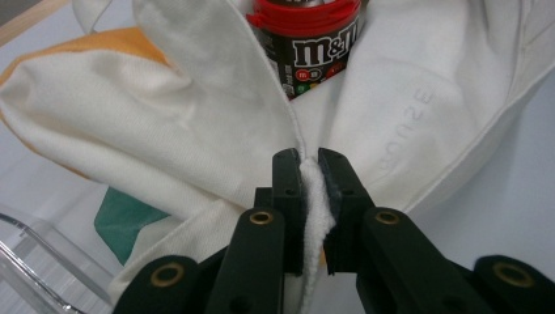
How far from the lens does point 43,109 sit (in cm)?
9.7

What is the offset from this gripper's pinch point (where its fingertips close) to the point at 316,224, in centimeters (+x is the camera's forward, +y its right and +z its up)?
(-3.3, 0.1, -1.2)

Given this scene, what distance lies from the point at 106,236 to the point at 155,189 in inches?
3.23

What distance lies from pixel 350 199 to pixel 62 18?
38.1 cm

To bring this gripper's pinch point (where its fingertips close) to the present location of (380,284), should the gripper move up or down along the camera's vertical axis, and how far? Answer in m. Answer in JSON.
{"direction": "down", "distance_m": 0.022}

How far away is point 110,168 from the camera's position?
9.7cm

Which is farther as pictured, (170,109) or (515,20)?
(515,20)

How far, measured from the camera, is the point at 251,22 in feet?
0.529

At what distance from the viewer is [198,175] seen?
9.7 centimetres

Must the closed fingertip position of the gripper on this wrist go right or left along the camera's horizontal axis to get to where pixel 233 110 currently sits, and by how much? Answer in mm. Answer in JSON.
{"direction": "left", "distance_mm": 28}

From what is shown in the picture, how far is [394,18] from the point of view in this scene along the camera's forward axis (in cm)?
17.7

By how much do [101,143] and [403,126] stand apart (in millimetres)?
131

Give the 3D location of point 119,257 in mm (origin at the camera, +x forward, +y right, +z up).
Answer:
(149, -84, -53)

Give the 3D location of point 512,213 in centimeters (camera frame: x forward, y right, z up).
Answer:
(14.3, 11.9, -2.9)

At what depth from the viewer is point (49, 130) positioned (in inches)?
3.91

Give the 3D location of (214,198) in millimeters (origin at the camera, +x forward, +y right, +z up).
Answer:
(100, -23, -15)

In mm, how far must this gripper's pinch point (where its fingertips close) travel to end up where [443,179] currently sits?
60

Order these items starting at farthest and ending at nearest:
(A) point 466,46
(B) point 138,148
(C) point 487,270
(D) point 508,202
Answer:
(A) point 466,46
(D) point 508,202
(B) point 138,148
(C) point 487,270

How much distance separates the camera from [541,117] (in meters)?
0.169

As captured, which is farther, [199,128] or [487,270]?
[199,128]

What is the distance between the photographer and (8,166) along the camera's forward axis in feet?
0.674

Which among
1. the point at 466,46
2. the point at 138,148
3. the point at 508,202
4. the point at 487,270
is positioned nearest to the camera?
the point at 487,270

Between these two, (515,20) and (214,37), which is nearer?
(214,37)

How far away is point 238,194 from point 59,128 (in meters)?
0.067

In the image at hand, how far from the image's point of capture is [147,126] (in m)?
0.097

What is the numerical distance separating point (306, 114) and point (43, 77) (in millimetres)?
121

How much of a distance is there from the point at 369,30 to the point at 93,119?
0.153 metres
